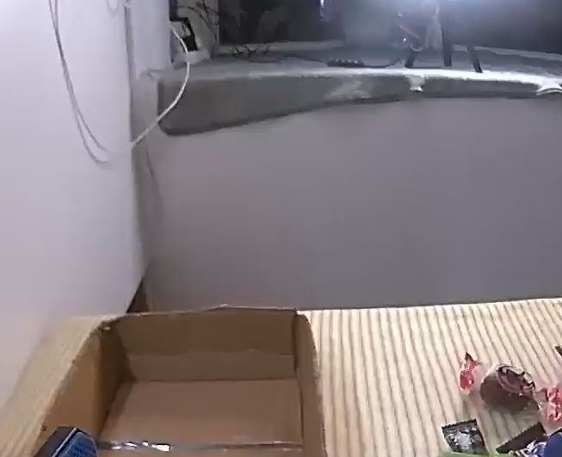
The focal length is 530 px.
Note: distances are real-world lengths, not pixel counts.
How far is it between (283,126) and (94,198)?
337 millimetres

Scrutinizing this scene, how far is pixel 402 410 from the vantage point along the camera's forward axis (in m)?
0.38

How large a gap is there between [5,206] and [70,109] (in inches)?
7.69

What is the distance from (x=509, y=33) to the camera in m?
1.52

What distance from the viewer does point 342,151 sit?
0.89 m

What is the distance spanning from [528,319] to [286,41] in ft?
4.22

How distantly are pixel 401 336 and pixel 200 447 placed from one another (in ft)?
0.70

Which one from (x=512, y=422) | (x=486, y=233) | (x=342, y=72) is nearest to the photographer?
(x=512, y=422)

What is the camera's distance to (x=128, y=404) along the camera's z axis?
0.39m

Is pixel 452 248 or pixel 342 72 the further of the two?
pixel 452 248

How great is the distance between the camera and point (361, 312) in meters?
0.51

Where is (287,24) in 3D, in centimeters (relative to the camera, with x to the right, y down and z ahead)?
(1.3, -62.3, 153.4)

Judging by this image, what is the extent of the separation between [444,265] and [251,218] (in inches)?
14.58

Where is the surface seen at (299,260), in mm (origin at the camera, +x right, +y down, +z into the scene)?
(33, 58, 960)

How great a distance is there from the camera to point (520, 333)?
0.46 m

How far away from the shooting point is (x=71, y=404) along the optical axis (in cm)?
33.6

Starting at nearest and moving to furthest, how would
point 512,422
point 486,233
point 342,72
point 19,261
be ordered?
point 512,422 → point 19,261 → point 342,72 → point 486,233

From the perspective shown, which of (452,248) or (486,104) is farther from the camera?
(452,248)

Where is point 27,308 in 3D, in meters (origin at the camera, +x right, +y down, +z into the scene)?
(-0.254, 0.074, 0.480)

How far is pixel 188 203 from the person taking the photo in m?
0.92

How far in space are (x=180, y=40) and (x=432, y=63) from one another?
57.9cm

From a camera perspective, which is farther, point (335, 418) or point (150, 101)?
point (150, 101)

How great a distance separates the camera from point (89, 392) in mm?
364
